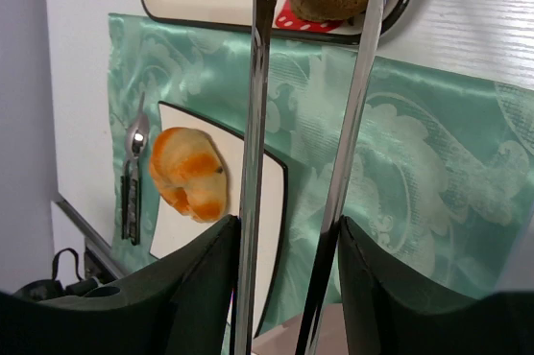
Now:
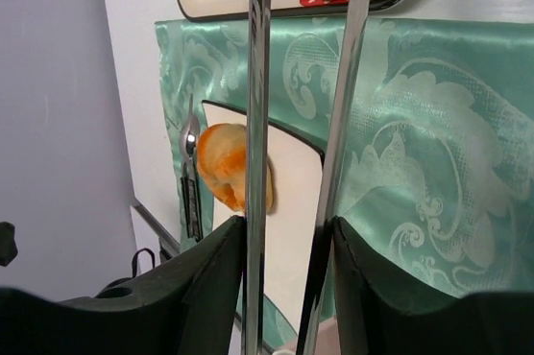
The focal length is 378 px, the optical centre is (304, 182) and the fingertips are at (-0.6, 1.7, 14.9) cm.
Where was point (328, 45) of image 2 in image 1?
[300, 67]
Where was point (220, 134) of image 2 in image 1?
[179, 137]
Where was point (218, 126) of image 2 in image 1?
[177, 128]
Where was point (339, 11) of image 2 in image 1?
[314, 39]
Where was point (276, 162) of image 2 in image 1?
[233, 170]
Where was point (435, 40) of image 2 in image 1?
[400, 79]
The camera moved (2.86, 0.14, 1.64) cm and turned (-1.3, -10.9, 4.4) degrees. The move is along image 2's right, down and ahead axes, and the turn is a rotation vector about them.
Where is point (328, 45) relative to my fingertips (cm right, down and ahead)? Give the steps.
Same point in image 1: (300, 67)
Lens distortion: small
With the camera's turn undone = (300, 67) rotated by (1.3, 10.9, -4.4) degrees = (363, 54)
Disparity in x = 363 − 328 = 35 px
Pixels from centre = 363 − 304 = 59 px
Depth = (focal length × move right − pixels from centre × move ahead) / disparity = (378 × 2.86 − 59 × 1.64) / 35 = (1081.08 − 96.76) / 35 = 984.32 / 35 = 28.1 cm
Right of the camera = (x − centre x) × depth / focal length = (328 − 304) × 28.1 / 378 = 1.8 cm
Down from the camera = (y − centre y) × depth / focal length = (45 − 182) × 28.1 / 378 = -10.2 cm
Offset = (right, down, depth) − fingertips = (1.8, -10.2, 28.1) − (-0.6, 1.7, 14.9) = (2.4, -11.9, 13.2) cm
Between the fingers? no
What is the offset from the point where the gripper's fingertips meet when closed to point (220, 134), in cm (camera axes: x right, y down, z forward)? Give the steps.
Same point in image 1: (179, 137)
Lens distortion: small
With the camera's turn undone = (179, 137) rotated by (1.3, 10.9, -4.4) degrees = (251, 137)
Disparity in x = 251 − 220 = 31 px
Pixels from centre = 251 − 304 = -53 px
Depth = (focal length × move right − pixels from centre × move ahead) / disparity = (378 × 2.86 − (-53) × 1.64) / 31 = (1081.08 − (-86.92)) / 31 = 1168 / 31 = 37.7 cm
Right of the camera = (x − centre x) × depth / focal length = (220 − 304) × 37.7 / 378 = -8.4 cm
Down from the camera = (y − centre y) × depth / focal length = (134 − 182) × 37.7 / 378 = -4.8 cm
Offset = (right, down, depth) − fingertips = (-8.4, -4.8, 37.7) − (-0.6, 1.7, 14.9) = (-7.8, -6.5, 22.8) cm
Between the fingers? no
